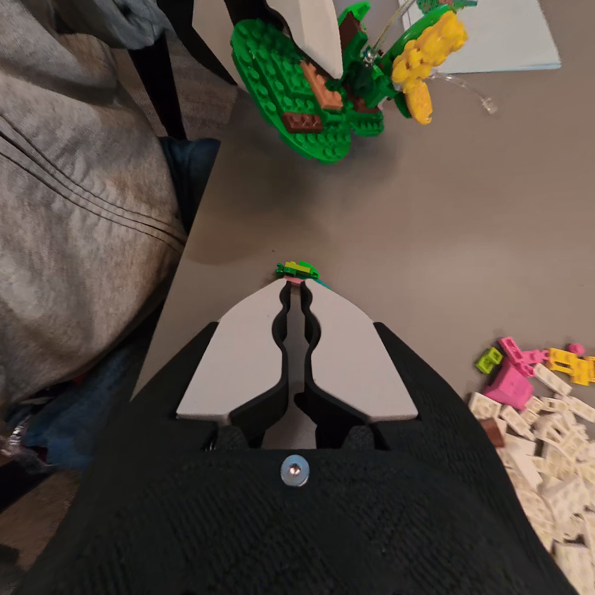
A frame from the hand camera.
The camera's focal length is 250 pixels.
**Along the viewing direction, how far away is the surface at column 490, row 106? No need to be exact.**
8 inches

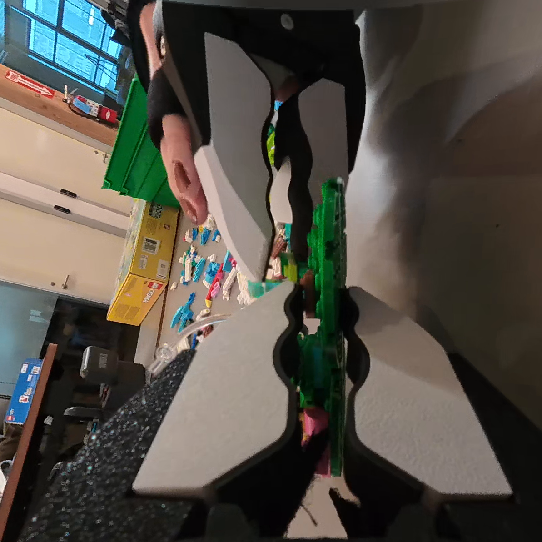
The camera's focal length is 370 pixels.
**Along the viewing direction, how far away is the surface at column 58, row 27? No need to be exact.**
214 inches

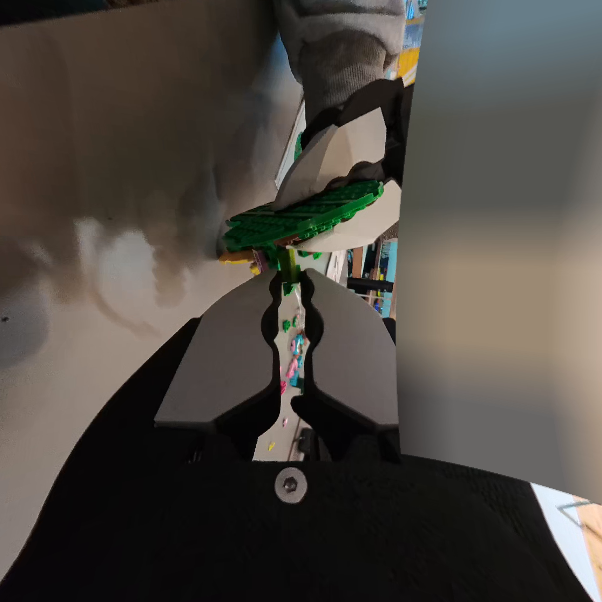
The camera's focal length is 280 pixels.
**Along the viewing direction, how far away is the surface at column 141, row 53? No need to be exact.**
5 inches

